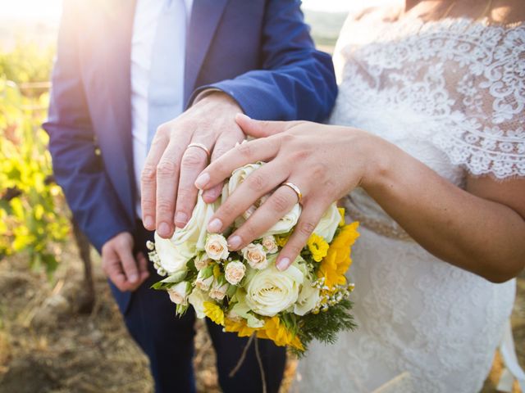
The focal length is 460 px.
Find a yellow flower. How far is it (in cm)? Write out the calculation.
Position in the image: (339, 256)
Endpoints: (327, 286), (353, 222)
Size in pixels = sqrt((353 - 327)^2 + (286 - 222)^2) = 69 px
Real size: about 6.9 cm
Depth = focal length * real size / size in pixels = 460 * 6.9 / 69 = 46.0 cm
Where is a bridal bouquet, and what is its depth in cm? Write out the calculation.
Position in the image: (257, 276)
Endpoints: (149, 253), (349, 292)
Size in pixels = sqrt((349 - 149)^2 + (292 - 253)^2) = 204 px
Real size: about 19.7 cm
Depth = focal length * real size / size in pixels = 460 * 19.7 / 204 = 44.4 cm
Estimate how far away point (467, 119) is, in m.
0.563
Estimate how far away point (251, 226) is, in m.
0.413
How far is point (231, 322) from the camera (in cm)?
47.3
